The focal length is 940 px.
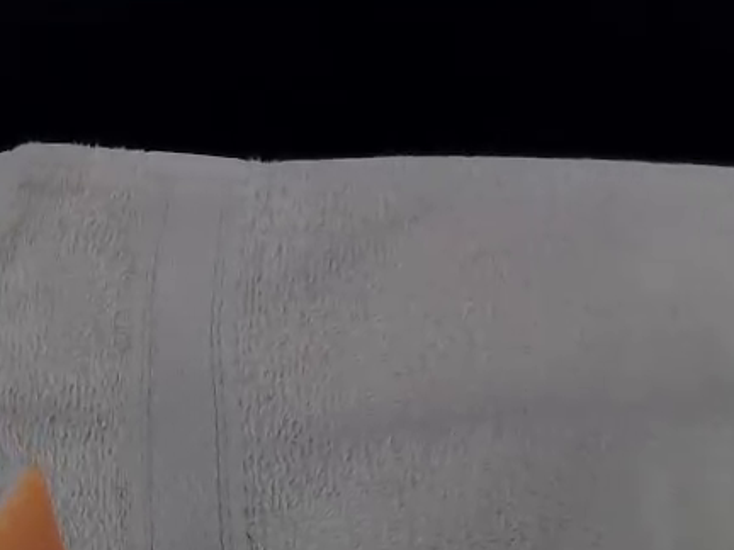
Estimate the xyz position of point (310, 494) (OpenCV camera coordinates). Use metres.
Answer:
(-0.013, 0.047, 0.199)

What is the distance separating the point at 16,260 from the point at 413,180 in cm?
10.9

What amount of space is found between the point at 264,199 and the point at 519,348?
76mm

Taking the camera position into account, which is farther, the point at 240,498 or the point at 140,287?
the point at 140,287

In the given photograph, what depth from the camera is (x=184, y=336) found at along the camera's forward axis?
0.712ft

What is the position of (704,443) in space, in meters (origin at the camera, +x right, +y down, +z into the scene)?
(0.084, 0.042, 0.220)

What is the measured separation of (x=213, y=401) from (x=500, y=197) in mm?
99

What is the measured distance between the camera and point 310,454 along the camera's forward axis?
0.204 meters

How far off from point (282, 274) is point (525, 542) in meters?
0.087

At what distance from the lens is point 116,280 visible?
0.730 feet

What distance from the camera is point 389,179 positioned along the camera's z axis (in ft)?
0.831

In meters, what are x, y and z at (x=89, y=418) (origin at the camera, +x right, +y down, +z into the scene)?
(-0.063, 0.031, 0.201)

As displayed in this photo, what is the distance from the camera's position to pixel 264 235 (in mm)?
237

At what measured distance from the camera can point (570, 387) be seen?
224 millimetres

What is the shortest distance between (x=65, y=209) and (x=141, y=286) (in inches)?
1.29

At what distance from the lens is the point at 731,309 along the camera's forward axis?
0.246m

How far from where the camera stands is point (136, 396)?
0.206 metres

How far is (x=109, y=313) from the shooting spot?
21.7 centimetres

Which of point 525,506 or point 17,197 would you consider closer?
point 525,506

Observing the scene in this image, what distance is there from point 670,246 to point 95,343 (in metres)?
0.158
